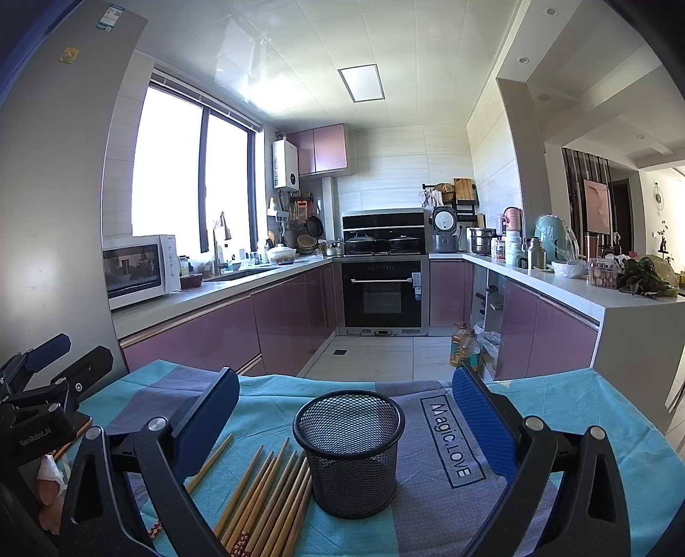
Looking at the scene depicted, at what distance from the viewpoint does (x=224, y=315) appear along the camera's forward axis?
1.020m

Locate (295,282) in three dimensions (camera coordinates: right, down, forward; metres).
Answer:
(-0.340, -0.101, 1.776)

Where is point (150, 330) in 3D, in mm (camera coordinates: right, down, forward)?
(-602, 103, 647)

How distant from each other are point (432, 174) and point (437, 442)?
9.732 ft

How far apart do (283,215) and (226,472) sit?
8.551 ft

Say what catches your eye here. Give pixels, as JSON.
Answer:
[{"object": "mesh cup", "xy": [349, 450]}]

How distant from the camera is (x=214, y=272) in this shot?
159.1 centimetres

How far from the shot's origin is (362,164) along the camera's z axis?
2794mm

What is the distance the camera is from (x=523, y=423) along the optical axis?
2.42 inches

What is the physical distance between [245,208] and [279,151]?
0.727 meters

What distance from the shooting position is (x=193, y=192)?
159.5 cm

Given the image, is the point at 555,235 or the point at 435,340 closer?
the point at 555,235

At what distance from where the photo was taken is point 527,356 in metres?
0.906

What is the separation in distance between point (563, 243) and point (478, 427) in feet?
5.657

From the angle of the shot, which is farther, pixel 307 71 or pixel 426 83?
pixel 426 83

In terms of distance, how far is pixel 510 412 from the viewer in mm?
69

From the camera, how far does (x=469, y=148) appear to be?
8.009ft

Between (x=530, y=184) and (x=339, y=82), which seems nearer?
(x=530, y=184)
